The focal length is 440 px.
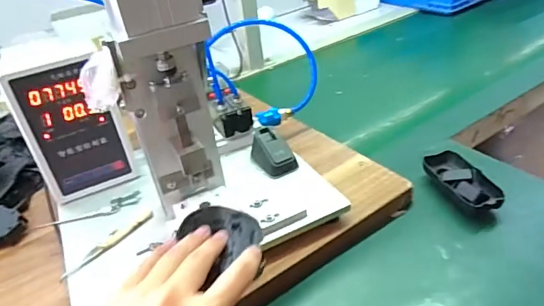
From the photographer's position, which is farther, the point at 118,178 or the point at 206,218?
the point at 118,178

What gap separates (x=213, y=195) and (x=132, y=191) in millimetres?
139

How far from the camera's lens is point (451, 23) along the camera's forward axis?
1.24m

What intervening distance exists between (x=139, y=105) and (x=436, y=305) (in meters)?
0.35

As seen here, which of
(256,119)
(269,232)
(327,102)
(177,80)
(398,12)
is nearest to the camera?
(177,80)

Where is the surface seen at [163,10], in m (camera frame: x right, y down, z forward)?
(-0.081, -0.106, 0.330)

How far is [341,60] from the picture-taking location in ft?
4.39

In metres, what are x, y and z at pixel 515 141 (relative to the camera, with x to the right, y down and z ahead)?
(0.680, -0.031, 1.237)

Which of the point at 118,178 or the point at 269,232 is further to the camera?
the point at 118,178

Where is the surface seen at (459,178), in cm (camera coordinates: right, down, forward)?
(22.9, 3.1, 54.1)

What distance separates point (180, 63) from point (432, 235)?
342 millimetres

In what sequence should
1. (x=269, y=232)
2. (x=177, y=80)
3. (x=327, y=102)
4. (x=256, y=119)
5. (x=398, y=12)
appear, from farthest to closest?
1. (x=327, y=102)
2. (x=398, y=12)
3. (x=256, y=119)
4. (x=269, y=232)
5. (x=177, y=80)

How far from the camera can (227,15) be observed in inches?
38.31

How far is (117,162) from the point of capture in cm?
57.9

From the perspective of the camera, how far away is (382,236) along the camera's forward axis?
510 mm

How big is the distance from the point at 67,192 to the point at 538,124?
1.14 m

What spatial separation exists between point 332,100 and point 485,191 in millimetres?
846

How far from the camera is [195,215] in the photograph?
416 millimetres

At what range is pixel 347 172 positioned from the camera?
1.913 ft

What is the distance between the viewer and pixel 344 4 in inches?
48.58

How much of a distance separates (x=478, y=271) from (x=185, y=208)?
0.32m

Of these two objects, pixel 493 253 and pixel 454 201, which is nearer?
pixel 493 253

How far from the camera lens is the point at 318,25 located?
122.0 centimetres
